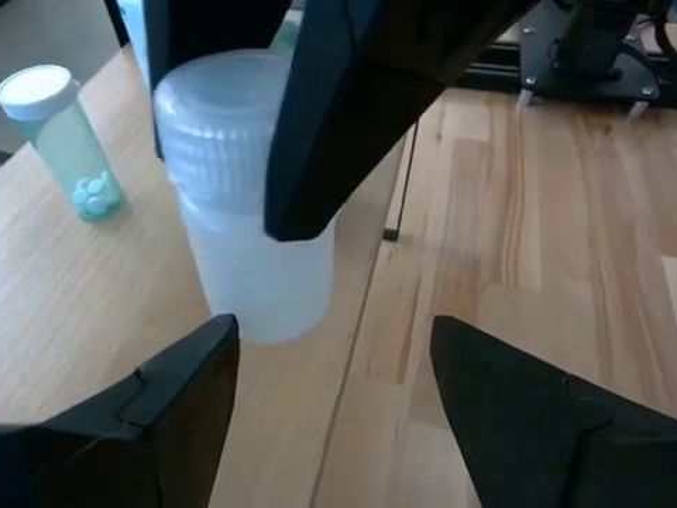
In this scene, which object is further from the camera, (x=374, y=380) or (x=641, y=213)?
(x=641, y=213)

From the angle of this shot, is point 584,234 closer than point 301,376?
No

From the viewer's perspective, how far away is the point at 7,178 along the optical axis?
215 mm

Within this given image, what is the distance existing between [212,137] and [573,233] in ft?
1.210

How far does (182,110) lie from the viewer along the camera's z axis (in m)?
0.084

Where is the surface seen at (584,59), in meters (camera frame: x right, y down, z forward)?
(0.245, -0.194, 0.475)

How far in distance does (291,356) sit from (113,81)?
224mm

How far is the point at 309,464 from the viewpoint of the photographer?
0.134 metres

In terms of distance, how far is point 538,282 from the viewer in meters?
0.355

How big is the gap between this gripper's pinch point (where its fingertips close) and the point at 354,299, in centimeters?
6.1

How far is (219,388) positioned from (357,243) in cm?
11.2

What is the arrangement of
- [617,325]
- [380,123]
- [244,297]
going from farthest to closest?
[617,325]
[244,297]
[380,123]

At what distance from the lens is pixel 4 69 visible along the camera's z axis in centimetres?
208.5

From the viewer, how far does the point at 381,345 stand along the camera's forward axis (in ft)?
1.059

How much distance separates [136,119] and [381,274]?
206 millimetres

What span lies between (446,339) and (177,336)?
102 mm

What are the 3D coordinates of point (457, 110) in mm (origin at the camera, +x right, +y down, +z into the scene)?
(124, -150, 491)

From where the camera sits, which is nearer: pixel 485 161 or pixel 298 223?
pixel 298 223

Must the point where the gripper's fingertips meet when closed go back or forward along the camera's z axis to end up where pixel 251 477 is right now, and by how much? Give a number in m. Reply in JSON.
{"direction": "forward", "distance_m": 0.022}

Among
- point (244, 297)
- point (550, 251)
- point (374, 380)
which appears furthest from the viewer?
point (550, 251)

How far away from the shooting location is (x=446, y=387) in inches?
3.91

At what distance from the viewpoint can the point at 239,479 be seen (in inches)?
5.18

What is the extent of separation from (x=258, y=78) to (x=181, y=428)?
0.066 meters

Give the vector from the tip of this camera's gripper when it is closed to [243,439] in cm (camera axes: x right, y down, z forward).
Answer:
(-3.1, 3.7, 2.8)

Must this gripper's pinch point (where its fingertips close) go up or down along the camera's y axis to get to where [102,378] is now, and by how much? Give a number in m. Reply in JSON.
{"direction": "down", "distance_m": 0.023}

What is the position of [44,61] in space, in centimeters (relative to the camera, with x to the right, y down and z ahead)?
(-144.2, -94.5, 212.2)

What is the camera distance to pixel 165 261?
7.04 inches
